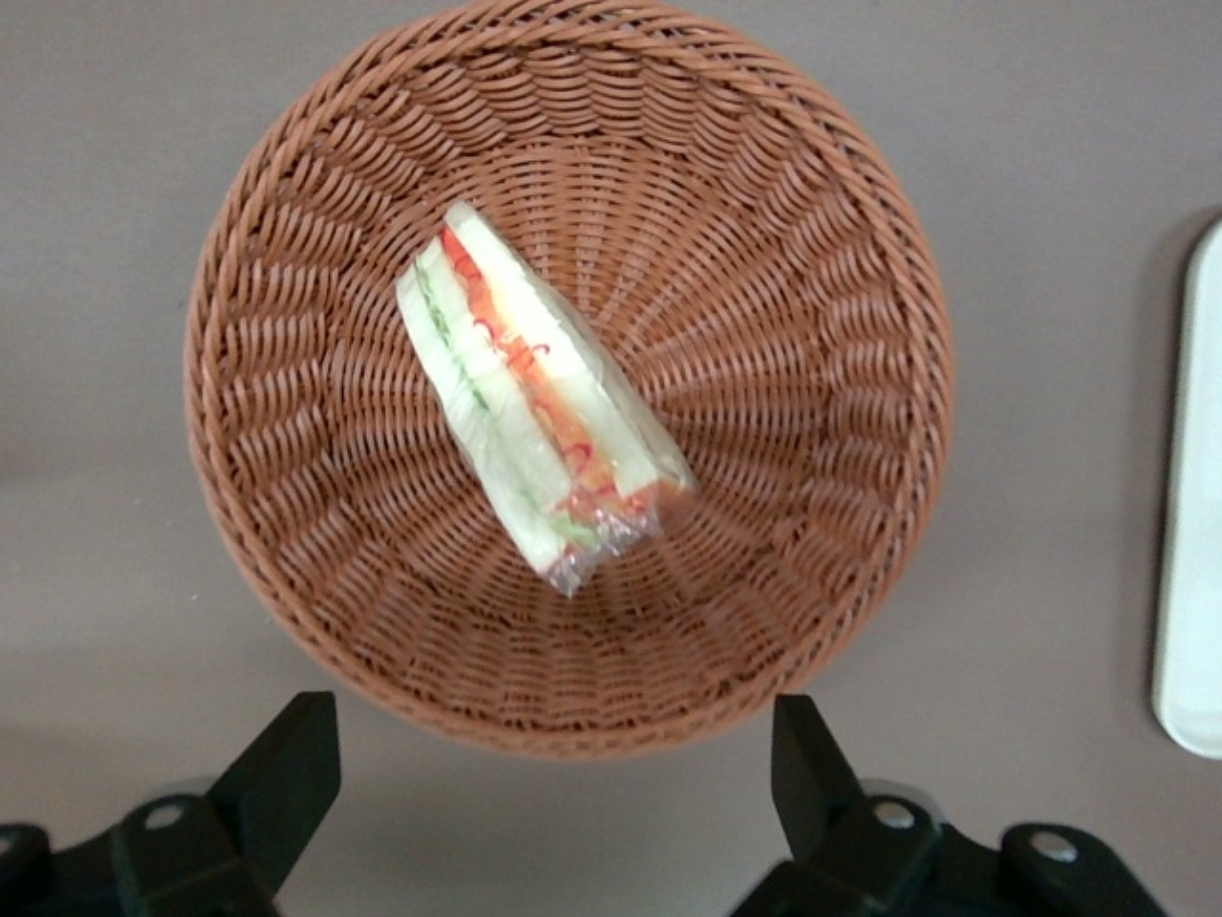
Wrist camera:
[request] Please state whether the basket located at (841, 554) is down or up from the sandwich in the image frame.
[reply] down
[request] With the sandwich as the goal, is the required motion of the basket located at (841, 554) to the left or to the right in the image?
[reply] left
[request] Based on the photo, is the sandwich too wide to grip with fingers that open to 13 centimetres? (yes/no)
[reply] no
